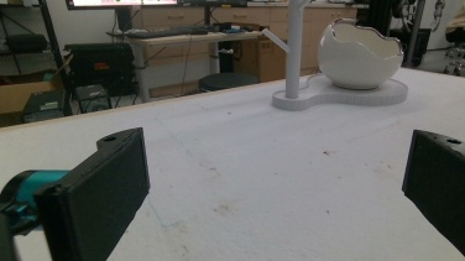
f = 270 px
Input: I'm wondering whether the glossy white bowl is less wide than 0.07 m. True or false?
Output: false
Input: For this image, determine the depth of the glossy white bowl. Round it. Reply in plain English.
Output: The camera sees the glossy white bowl at a depth of 0.40 m.
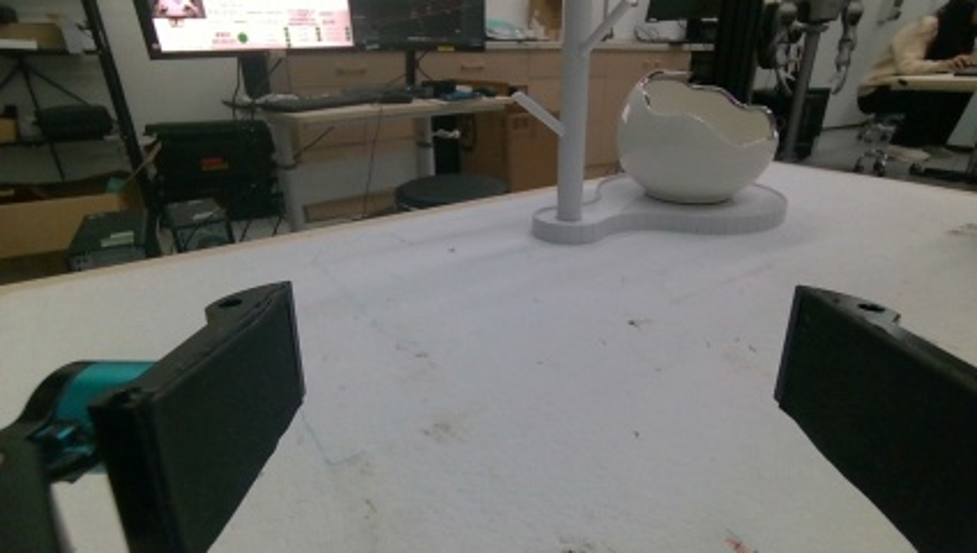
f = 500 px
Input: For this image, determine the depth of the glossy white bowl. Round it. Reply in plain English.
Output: The camera sees the glossy white bowl at a depth of 0.39 m.
